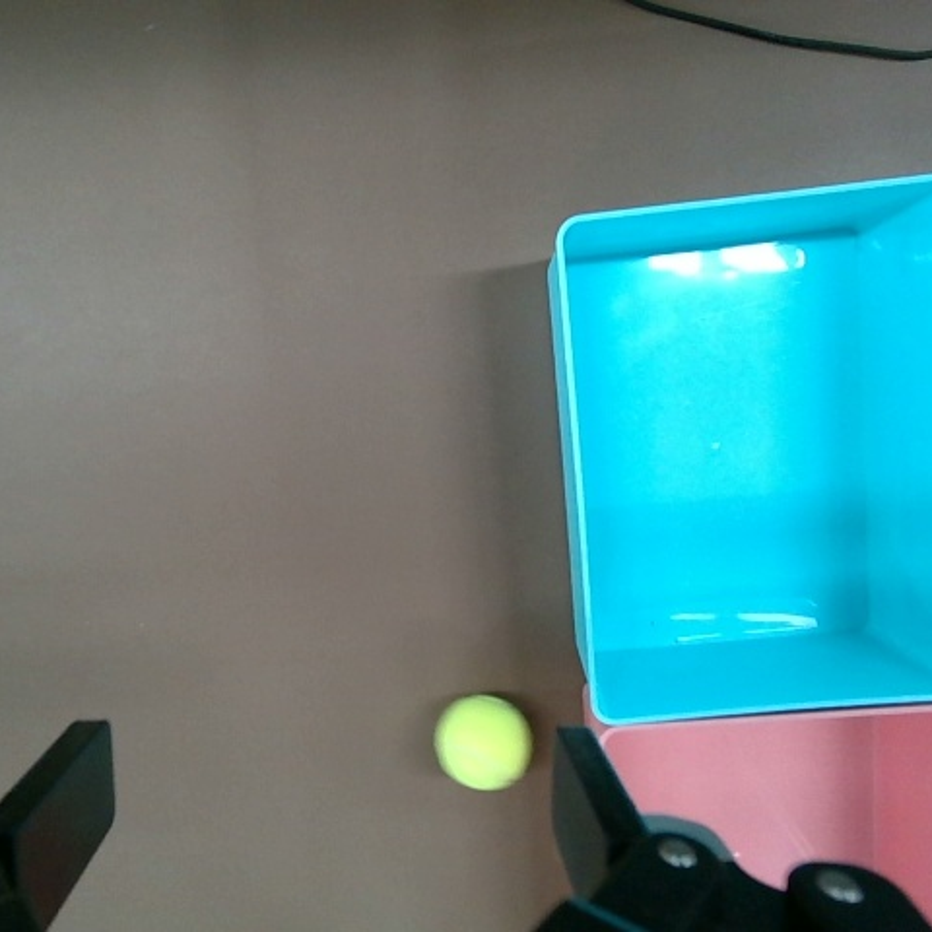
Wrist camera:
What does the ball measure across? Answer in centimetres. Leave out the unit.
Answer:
7.6
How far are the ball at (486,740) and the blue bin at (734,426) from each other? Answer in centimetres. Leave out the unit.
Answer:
29.1
